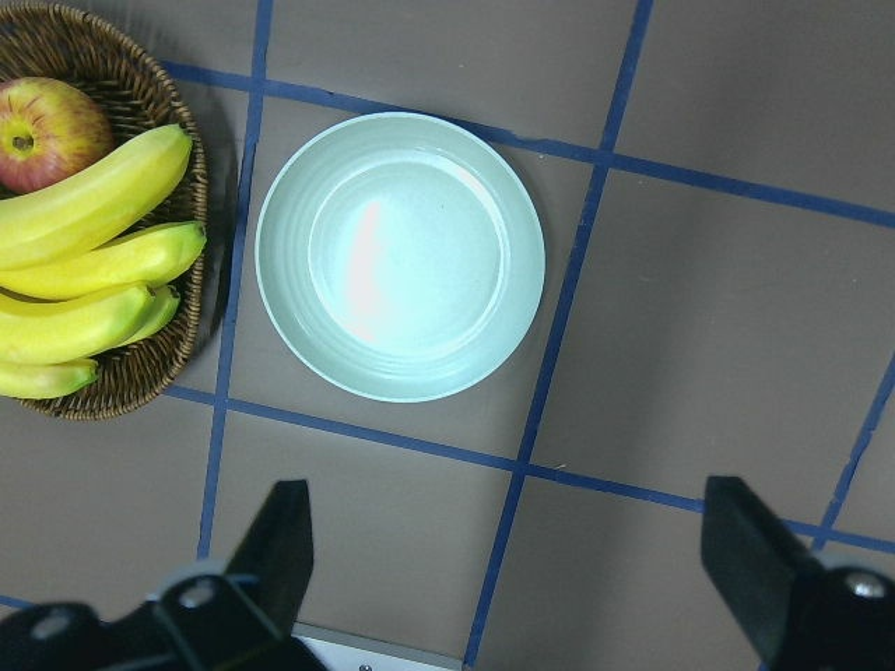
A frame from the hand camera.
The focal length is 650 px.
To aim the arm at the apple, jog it 25.9 cm left and 11.2 cm up.
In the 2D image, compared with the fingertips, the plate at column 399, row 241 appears higher.
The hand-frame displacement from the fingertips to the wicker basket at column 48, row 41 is 28.3 cm left, 16.9 cm up and 29.5 cm forward.
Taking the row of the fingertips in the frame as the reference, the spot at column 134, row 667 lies below it.
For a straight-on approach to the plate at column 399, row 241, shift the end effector 6.0 cm left and 4.0 cm up.
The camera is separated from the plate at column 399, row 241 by 45.4 cm.
